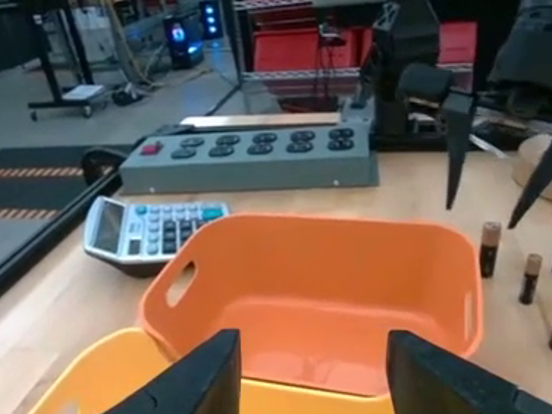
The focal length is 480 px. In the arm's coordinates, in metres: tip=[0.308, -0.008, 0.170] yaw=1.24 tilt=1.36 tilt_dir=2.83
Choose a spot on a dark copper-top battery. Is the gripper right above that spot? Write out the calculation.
Dark copper-top battery: pixel (492, 226)
Going straight down, the gripper lands: below the picture
Error right in the picture ≈ 0.153 m
Error up in the picture ≈ 0.271 m
Picture right, in the arm's axes = (cos(yaw), sin(yaw)) = (cos(1.24), sin(1.24)) = (0.325, 0.946)
Picture up, in the arm's axes = (-sin(yaw), cos(yaw)) = (-0.946, 0.325)
Move = error right × picture right + error up × picture up = 0.153 × (0.325, 0.946) + 0.271 × (-0.946, 0.325) = (-0.207, 0.233) m
New position = tip + move = (0.308, -0.008) + (-0.207, 0.233) = (0.101, 0.225) m
Distance to move = √((-0.207)² + 0.233²) = 0.312 m
Lined up (within 0.02 m)? 0.312 ≥ 0.02, so no
